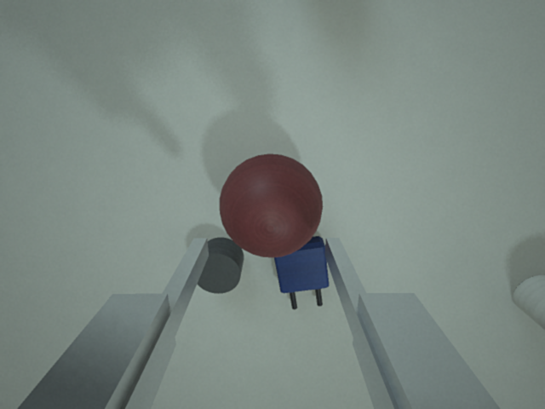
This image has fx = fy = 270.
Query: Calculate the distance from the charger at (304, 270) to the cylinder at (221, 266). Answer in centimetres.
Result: 5.5 centimetres
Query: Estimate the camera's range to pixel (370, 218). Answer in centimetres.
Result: 18.4 centimetres
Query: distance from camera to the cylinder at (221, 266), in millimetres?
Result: 174 millimetres
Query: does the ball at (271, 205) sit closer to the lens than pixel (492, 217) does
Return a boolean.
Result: true
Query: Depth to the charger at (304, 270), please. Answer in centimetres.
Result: 18.4 centimetres
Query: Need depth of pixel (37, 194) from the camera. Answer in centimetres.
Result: 17.9 centimetres
